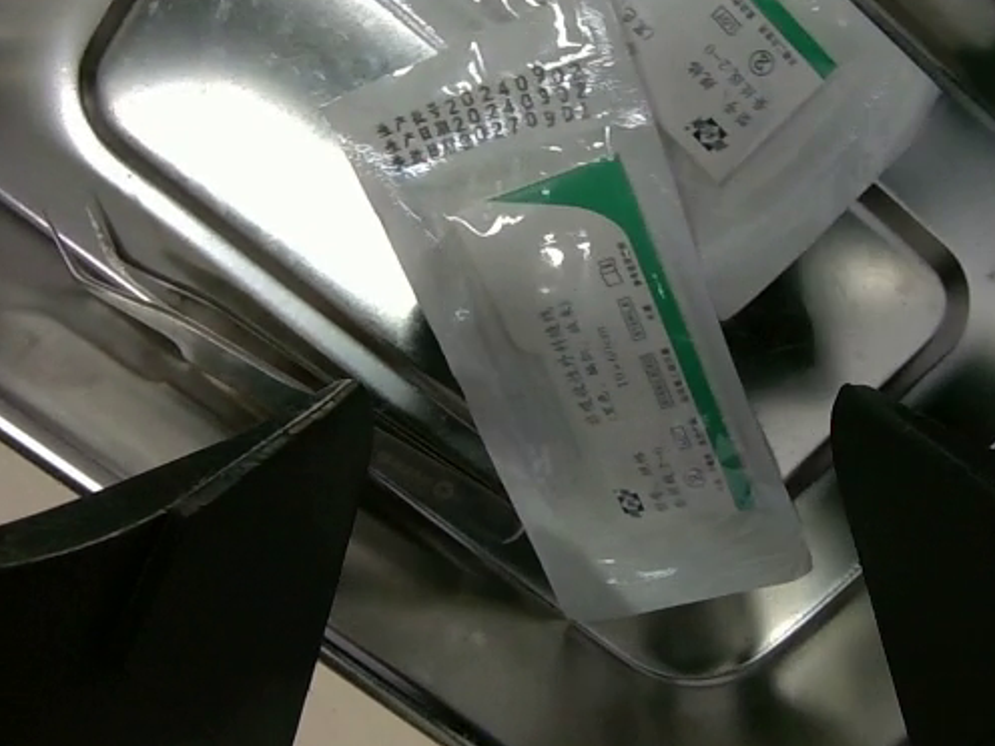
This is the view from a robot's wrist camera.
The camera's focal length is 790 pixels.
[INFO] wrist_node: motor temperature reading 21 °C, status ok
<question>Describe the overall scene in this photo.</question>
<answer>Sealed packets with green markings and printed Chinese text lie on shiny metal trays, with slender metal tweezers to the left. Two dark gripper fingers reach in from the lower left and lower right.</answer>
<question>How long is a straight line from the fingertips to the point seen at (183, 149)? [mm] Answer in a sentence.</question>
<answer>It's 94 mm.</answer>
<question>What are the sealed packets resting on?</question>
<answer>The sealed packets are resting on shiny metal trays.</answer>
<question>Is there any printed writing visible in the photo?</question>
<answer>Yes, there is.</answer>
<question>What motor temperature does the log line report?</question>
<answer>The log line reports a motor temperature of 21 °C.</answer>
